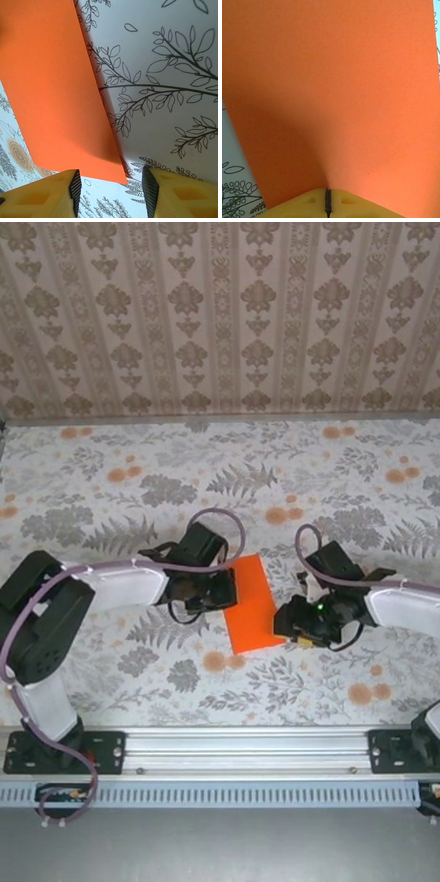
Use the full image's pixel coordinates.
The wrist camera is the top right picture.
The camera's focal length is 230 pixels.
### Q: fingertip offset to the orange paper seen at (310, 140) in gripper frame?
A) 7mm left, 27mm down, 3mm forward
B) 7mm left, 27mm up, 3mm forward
B)

